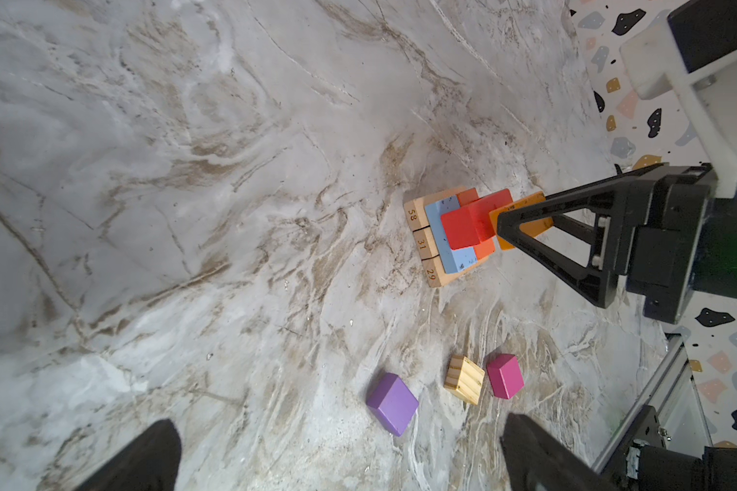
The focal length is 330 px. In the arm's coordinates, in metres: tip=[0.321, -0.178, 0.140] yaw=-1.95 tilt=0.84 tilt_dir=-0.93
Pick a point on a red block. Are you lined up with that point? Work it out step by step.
Red block: pixel (467, 223)
Spot straight below the gripper: (234, 382)
Error right in the image ≈ 0.160 m
Error up in the image ≈ 0.105 m
Image right, in the arm's axes = (cos(yaw), sin(yaw)) = (cos(-1.95), sin(-1.95)) = (-0.370, -0.929)
Image up, in the arm's axes = (-sin(yaw), cos(yaw)) = (0.929, -0.370)
Move = error right × image right + error up × image up = 0.160 × (-0.370, -0.929) + 0.105 × (0.929, -0.370) = (0.038, -0.187) m
New position = tip + move = (0.321, -0.178) + (0.038, -0.187) = (0.359, -0.365) m
Length of the move = √(0.038² + (-0.187)²) = 0.191 m
Lined up (within 0.02 m)? 0.191 ≥ 0.02, so no
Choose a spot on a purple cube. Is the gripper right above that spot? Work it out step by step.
Purple cube: pixel (393, 402)
Spot straight below the gripper: (234, 382)
Error right in the image ≈ 0.114 m
Error up in the image ≈ -0.020 m
Image right, in the arm's axes = (cos(yaw), sin(yaw)) = (cos(-1.95), sin(-1.95)) = (-0.370, -0.929)
Image up, in the arm's axes = (-sin(yaw), cos(yaw)) = (0.929, -0.370)
Move = error right × image right + error up × image up = 0.114 × (-0.370, -0.929) + (-0.020) × (0.929, -0.370) = (-0.061, -0.099) m
New position = tip + move = (0.321, -0.178) + (-0.061, -0.099) = (0.260, -0.277) m
Length of the move = √((-0.061)² + (-0.099)²) = 0.116 m
Lined up (within 0.02 m)? 0.116 ≥ 0.02, so no
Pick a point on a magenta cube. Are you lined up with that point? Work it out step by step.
Magenta cube: pixel (503, 369)
Spot straight below the gripper: (234, 382)
Error right in the image ≈ 0.248 m
Error up in the image ≈ -0.007 m (measured parallel to the ground, though from here the point appears above the landing spot)
Image right, in the arm's axes = (cos(yaw), sin(yaw)) = (cos(-1.95), sin(-1.95)) = (-0.370, -0.929)
Image up, in the arm's axes = (-sin(yaw), cos(yaw)) = (0.929, -0.370)
Move = error right × image right + error up × image up = 0.248 × (-0.370, -0.929) + (-0.007) × (0.929, -0.370) = (-0.098, -0.228) m
New position = tip + move = (0.321, -0.178) + (-0.098, -0.228) = (0.223, -0.406) m
Length of the move = √((-0.098)² + (-0.228)²) = 0.248 m
Lined up (within 0.02 m)? 0.248 ≥ 0.02, so no
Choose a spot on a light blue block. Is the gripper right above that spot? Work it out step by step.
Light blue block: pixel (457, 260)
Spot straight below the gripper: (234, 382)
Error right in the image ≈ 0.176 m
Error up in the image ≈ 0.083 m
Image right, in the arm's axes = (cos(yaw), sin(yaw)) = (cos(-1.95), sin(-1.95)) = (-0.370, -0.929)
Image up, in the arm's axes = (-sin(yaw), cos(yaw)) = (0.929, -0.370)
Move = error right × image right + error up × image up = 0.176 × (-0.370, -0.929) + 0.083 × (0.929, -0.370) = (0.012, -0.194) m
New position = tip + move = (0.321, -0.178) + (0.012, -0.194) = (0.333, -0.372) m
Length of the move = √(0.012² + (-0.194)²) = 0.194 m
Lined up (within 0.02 m)? 0.194 ≥ 0.02, so no
